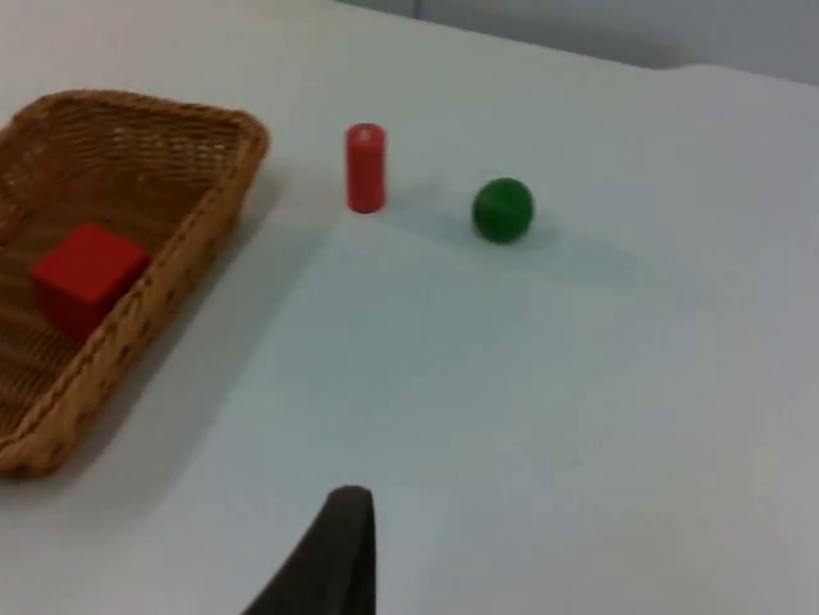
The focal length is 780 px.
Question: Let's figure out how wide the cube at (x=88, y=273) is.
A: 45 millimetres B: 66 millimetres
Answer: B: 66 millimetres

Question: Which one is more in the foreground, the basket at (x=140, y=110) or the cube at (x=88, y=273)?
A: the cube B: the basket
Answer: A: the cube

